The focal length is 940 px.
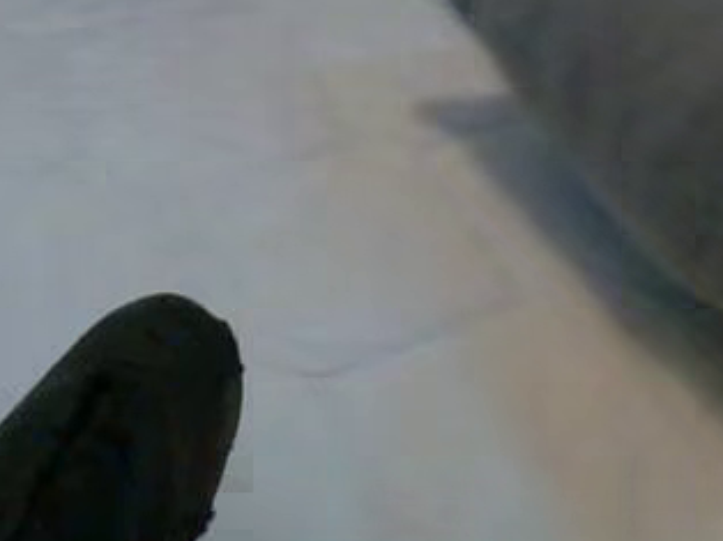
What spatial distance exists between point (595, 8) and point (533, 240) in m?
0.094

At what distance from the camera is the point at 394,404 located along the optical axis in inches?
12.45

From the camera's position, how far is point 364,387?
32.0cm

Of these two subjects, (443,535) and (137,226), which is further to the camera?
(137,226)

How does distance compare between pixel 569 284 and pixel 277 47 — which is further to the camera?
pixel 277 47

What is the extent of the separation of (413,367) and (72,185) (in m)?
0.157

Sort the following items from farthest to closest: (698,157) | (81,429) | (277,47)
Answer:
(277,47) > (698,157) > (81,429)

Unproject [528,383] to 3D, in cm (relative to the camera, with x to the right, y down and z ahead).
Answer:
(5.8, 3.9, 31.9)

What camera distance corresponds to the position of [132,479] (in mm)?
76

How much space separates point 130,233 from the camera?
0.363 m

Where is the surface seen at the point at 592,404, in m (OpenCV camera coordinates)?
(0.079, 0.046, 0.312)

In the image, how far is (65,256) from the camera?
35.6 cm

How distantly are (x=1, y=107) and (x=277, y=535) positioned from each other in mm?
228

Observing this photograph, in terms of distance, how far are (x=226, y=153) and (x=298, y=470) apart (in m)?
0.151

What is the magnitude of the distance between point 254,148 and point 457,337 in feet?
0.421

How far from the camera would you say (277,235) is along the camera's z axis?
364mm

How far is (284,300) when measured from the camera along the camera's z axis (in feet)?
1.127

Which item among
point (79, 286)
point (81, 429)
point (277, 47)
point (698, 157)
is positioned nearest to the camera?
point (81, 429)

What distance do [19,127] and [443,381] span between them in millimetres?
211

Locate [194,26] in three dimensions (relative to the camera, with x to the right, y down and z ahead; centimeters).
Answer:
(-8.0, -11.9, 46.8)

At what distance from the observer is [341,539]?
0.294 metres

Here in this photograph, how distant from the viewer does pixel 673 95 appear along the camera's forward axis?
0.285m
